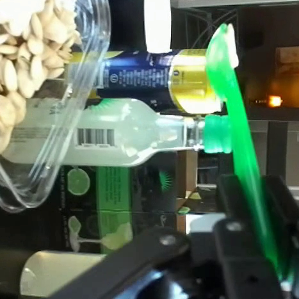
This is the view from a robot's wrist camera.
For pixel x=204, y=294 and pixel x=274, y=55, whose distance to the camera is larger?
Pixel x=274, y=55

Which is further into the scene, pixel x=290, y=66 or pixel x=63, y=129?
Pixel x=290, y=66

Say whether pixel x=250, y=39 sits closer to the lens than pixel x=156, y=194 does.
No

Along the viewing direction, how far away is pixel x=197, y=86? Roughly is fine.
400 mm

